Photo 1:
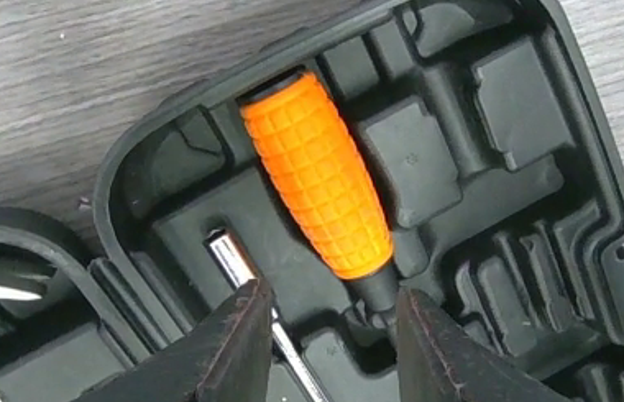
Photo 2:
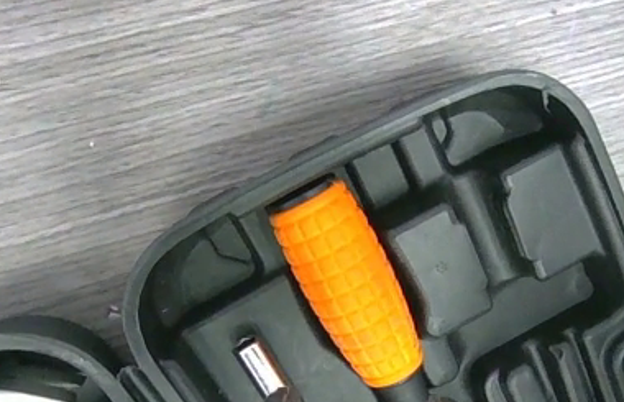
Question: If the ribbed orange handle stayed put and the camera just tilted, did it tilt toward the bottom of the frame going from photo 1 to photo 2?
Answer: no

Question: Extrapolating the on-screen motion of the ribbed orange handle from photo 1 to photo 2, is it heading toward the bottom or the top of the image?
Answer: the bottom

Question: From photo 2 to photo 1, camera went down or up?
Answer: down

